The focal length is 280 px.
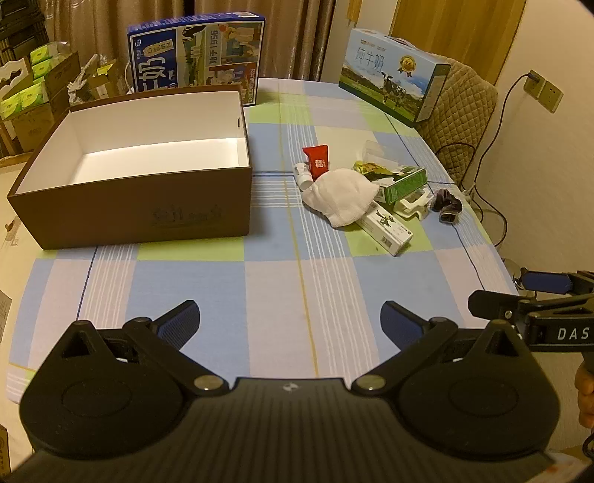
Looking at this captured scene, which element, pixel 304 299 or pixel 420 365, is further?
pixel 304 299

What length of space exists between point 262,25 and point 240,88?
18.4cm

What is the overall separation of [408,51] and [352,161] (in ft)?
1.20

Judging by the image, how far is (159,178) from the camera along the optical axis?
0.875 ft

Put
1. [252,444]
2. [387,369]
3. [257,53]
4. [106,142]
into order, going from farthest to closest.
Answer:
1. [257,53]
2. [106,142]
3. [387,369]
4. [252,444]

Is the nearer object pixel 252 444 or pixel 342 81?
pixel 252 444

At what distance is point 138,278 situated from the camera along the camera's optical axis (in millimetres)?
309

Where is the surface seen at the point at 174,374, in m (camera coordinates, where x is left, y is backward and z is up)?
(0.030, -0.061, -0.036)

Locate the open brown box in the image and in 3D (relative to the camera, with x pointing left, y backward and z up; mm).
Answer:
(140,212), at (180, -298, 28)

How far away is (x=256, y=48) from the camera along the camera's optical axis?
491 mm

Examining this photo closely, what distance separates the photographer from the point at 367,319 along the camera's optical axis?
0.32 metres

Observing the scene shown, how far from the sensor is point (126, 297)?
0.29 meters

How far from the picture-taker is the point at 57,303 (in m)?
0.26

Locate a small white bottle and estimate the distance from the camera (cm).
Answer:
[302,175], 44.1 cm

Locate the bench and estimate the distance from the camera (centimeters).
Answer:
[260,290], 32.5 centimeters

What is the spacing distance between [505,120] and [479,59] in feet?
0.82

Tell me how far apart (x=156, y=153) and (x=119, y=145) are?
9.1 cm

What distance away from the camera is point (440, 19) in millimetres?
578

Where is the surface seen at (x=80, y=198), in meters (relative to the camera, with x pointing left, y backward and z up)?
(0.245, -0.254, 0.043)

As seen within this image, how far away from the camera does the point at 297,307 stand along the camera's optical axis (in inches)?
12.48
